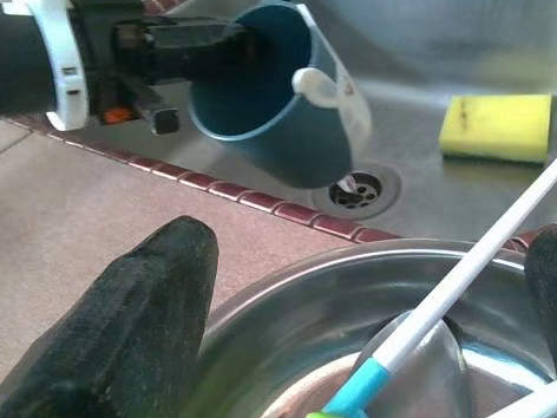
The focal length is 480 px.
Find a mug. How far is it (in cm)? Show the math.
Location: (289, 109)
Opposite edges: (250, 161), (325, 40)
Size in pixels = √((325 - 250)² + (161 - 40)²) = 142 px
Physical size ≈ 7.2 cm
Depth = focal length · physical size / size in pixels = 480 · 7.2 / 142 = 24.3 cm
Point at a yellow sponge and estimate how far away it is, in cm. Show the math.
Location: (499, 126)
Opposite edges: (445, 120), (548, 129)
Size in pixels = √((548 - 445)² + (129 - 120)²) = 103 px
Physical size ≈ 9.1 cm
Depth = focal length · physical size / size in pixels = 480 · 9.1 / 103 = 42.4 cm
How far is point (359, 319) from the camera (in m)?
0.14
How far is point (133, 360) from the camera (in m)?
0.06
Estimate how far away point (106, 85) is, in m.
0.21
